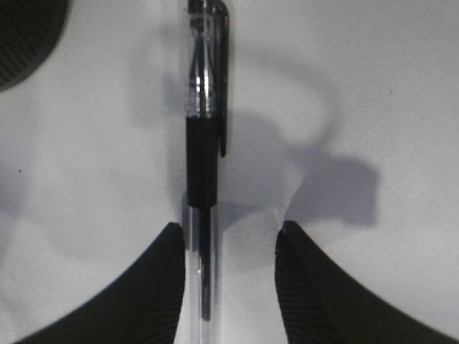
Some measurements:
To center the pen located at (203,143) on the tool axis, the gripper moves 0.8 cm to the left and 3.1 cm up.
The camera is separated from the pen located at (203,143) by 11.2 cm.
